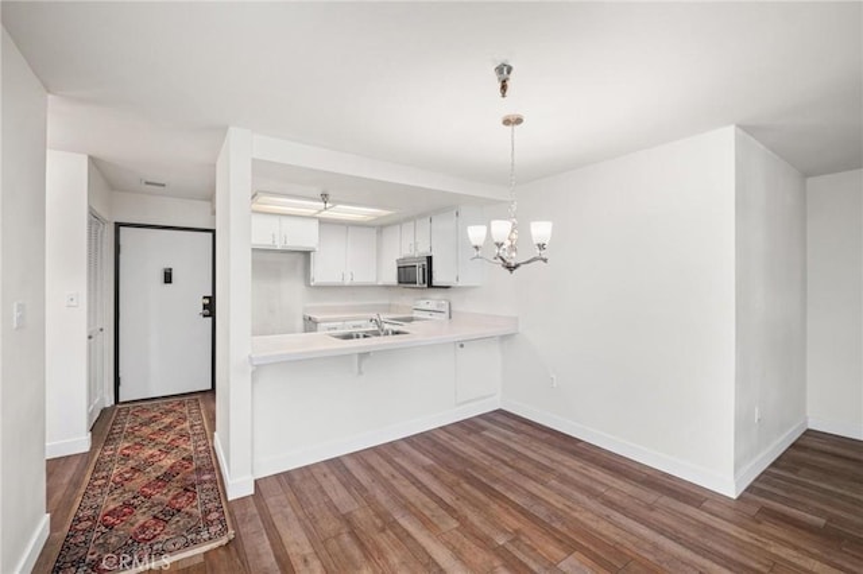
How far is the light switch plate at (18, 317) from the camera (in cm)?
177.1
